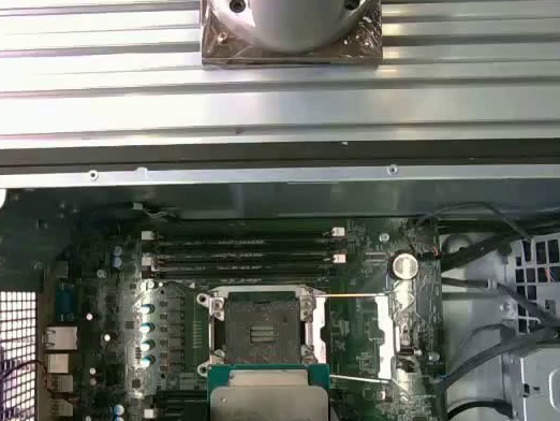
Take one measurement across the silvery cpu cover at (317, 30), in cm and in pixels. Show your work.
Actual span ≈ 15.6 cm
Endpoints: (202, 30), (381, 30)
Span in pixels = 381 − 202 = 179 px
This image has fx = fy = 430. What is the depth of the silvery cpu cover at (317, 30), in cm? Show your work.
Distance = focal length × actual span ÷ span in pixels = 430 × 15.6 ÷ 179 = 37.5 cm
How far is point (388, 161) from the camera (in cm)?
19.4
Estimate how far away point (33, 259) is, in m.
0.271
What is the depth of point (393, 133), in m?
0.370
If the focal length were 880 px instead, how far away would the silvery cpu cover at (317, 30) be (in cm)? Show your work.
Distance = focal length × actual span ÷ span in pixels = 880 × 15.6 ÷ 179 = 76.7 cm
